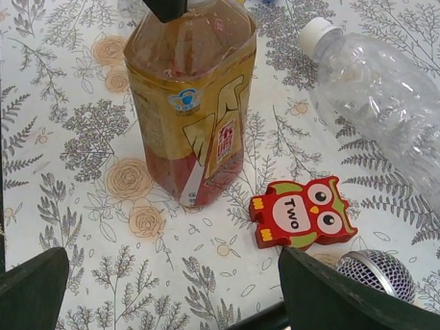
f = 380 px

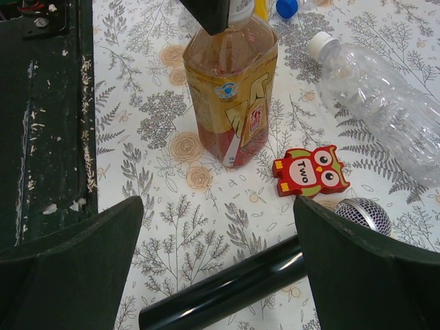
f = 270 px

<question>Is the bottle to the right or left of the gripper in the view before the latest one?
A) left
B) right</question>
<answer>B)</answer>
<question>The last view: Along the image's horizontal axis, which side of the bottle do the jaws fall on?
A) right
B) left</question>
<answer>B)</answer>
